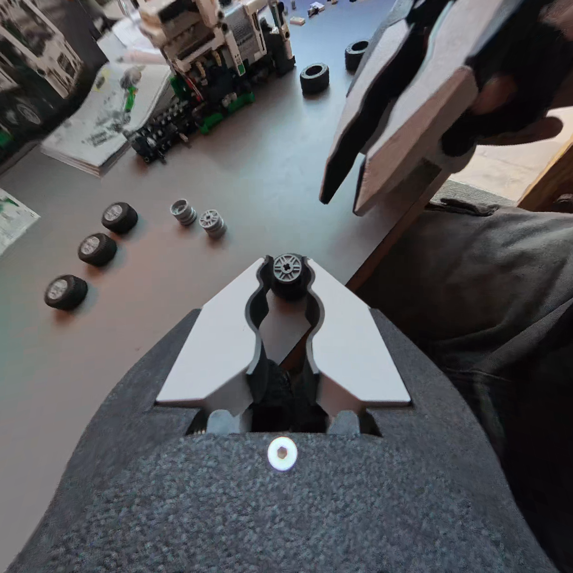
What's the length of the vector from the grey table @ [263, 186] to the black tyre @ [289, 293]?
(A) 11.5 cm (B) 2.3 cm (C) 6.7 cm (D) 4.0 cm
(A)

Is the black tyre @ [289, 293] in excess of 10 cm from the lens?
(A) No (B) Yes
(B)

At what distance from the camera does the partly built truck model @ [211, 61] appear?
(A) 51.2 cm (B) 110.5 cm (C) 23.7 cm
(C)

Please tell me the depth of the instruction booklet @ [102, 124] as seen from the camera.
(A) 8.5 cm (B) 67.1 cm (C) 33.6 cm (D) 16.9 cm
(C)

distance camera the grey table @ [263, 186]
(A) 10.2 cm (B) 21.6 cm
(B)

